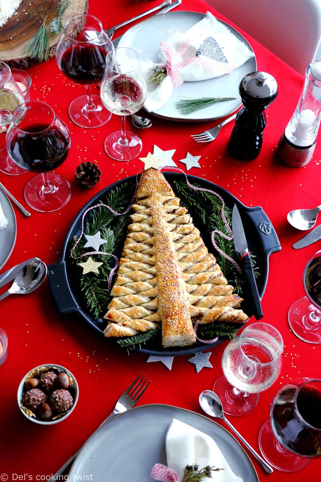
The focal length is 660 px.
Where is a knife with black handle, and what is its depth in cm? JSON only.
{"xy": [245, 262], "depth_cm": 112.0}
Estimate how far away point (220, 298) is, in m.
1.08
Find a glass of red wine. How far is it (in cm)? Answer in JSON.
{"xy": [84, 65], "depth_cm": 118.7}
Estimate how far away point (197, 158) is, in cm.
125.8
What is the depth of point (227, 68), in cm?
132.4
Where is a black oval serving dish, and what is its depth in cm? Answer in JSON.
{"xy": [254, 237], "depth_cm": 116.6}
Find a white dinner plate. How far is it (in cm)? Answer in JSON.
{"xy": [198, 89], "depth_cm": 131.7}
